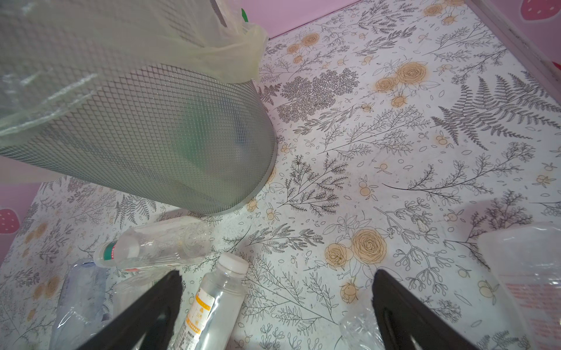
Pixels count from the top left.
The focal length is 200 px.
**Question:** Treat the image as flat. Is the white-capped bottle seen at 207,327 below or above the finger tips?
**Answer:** below

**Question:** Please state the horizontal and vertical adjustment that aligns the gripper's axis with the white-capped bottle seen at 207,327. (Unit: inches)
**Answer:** left 3.1, down 6.2

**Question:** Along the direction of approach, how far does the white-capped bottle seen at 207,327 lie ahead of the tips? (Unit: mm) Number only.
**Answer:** 62

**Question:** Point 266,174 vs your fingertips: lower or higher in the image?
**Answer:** higher

